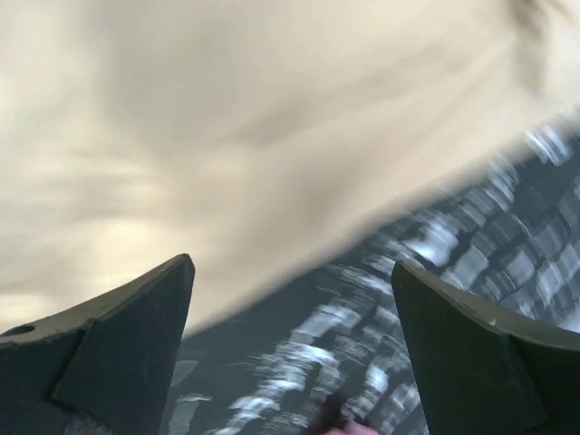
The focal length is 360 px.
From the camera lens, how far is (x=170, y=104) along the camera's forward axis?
0.639 ft

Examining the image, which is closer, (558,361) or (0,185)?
(558,361)

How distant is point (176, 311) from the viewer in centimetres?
12.9

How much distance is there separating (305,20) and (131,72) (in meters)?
0.10

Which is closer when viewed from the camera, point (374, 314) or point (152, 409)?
point (152, 409)

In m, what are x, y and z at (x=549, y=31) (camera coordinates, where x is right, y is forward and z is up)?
(0.193, 0.265, 0.143)

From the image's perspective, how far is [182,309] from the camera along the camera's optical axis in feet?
0.45

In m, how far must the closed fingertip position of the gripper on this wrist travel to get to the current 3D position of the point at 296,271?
0.11

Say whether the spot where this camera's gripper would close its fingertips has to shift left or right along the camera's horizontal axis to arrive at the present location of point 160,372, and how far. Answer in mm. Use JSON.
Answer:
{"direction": "left", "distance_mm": 42}

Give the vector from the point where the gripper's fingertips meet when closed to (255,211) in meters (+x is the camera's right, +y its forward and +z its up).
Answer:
(-0.023, 0.078, 0.026)

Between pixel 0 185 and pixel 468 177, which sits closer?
pixel 0 185

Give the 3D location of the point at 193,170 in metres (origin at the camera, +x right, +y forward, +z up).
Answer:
(-0.059, 0.208, 0.030)

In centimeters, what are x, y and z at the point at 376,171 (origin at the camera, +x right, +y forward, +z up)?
(5.8, 24.9, 3.5)

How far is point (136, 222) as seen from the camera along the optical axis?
0.20 metres

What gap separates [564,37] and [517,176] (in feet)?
0.36

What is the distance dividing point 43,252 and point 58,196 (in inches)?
1.30

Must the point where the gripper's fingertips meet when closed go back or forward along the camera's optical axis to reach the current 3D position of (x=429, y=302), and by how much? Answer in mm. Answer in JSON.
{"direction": "back", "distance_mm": 39}

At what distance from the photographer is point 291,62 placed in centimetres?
20.9

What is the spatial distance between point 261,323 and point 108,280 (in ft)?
0.36

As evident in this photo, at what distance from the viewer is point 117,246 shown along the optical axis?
0.667 ft

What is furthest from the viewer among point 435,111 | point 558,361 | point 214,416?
point 214,416

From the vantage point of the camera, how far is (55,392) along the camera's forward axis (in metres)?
0.07

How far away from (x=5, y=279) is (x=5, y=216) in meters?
0.04

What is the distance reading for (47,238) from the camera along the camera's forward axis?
0.636 feet

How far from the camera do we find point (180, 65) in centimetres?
19.0

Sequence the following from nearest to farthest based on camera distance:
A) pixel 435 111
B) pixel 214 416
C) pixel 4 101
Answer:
pixel 4 101 < pixel 435 111 < pixel 214 416

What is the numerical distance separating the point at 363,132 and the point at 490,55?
4.44 inches
